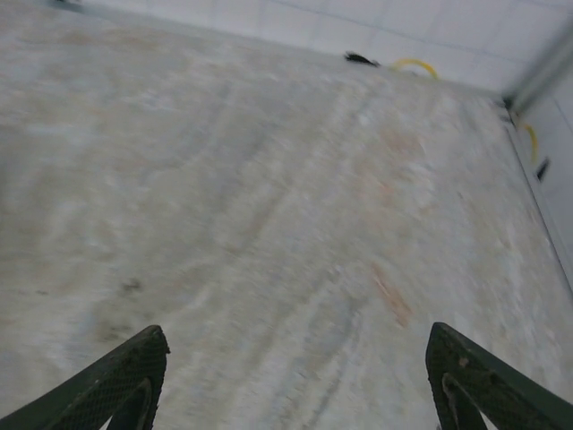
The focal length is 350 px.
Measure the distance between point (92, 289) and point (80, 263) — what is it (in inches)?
0.91

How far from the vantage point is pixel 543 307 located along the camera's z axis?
0.316 metres

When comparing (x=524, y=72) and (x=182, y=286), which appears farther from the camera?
(x=524, y=72)

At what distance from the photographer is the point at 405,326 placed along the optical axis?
0.279 m

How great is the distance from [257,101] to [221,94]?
0.127 ft

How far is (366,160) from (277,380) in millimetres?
230

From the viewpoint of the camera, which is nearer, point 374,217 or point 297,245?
point 297,245

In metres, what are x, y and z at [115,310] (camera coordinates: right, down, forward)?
(-0.122, 0.066, 0.243)

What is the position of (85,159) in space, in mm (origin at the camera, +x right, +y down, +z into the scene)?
(-176, -48, 300)

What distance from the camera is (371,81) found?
0.440 metres

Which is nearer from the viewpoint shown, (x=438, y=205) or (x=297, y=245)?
(x=297, y=245)

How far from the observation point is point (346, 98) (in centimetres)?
41.2

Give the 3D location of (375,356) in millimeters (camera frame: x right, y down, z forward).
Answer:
(65, 106, 263)

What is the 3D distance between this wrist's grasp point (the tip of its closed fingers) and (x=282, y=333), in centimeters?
17.1

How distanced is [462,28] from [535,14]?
83 millimetres

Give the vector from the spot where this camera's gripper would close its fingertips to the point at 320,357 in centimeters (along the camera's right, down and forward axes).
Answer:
(2.0, 6.9, 15.9)

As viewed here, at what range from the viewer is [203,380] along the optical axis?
232 millimetres

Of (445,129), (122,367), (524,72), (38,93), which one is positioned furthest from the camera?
(524,72)

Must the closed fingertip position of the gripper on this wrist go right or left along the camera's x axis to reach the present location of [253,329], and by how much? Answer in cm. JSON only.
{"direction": "left", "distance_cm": 2.8}

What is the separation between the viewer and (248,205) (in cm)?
30.9

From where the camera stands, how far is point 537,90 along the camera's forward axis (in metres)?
0.486

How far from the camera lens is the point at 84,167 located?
296 mm

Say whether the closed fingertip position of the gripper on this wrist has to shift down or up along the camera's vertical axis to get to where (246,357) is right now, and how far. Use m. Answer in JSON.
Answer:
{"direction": "down", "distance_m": 0.065}

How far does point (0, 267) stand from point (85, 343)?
0.084 meters

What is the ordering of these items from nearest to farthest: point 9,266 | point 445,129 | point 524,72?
1. point 9,266
2. point 445,129
3. point 524,72

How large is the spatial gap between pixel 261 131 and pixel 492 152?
27.8cm

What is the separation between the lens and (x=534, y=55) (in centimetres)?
46.6
